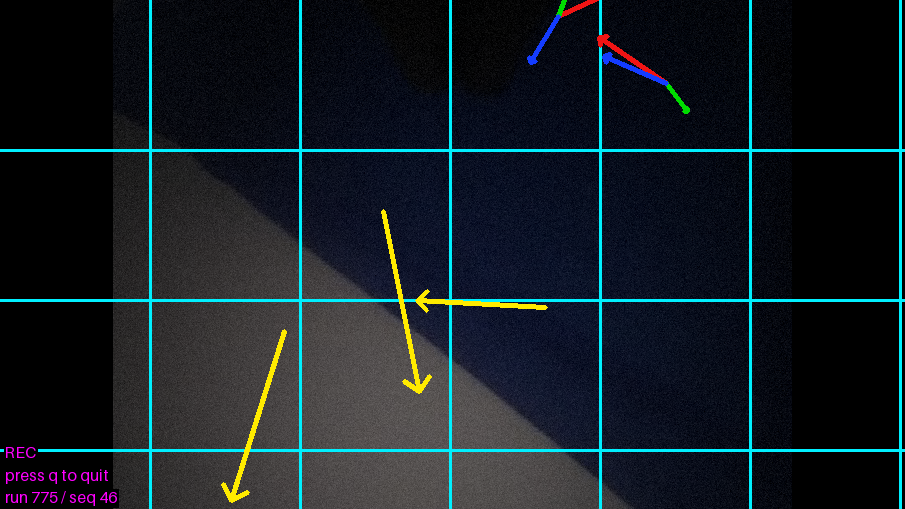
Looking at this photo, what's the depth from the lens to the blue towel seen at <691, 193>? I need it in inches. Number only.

7.9

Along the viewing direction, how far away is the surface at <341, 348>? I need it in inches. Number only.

8.3

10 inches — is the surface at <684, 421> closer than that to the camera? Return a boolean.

true

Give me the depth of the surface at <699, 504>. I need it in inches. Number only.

8.4

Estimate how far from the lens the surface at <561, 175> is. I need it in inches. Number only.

8.1

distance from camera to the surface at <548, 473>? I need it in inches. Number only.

8.3

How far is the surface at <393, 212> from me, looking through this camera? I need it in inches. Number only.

8.3

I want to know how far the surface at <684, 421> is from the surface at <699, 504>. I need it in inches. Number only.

0.9

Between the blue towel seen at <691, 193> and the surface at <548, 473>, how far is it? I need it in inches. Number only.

3.1

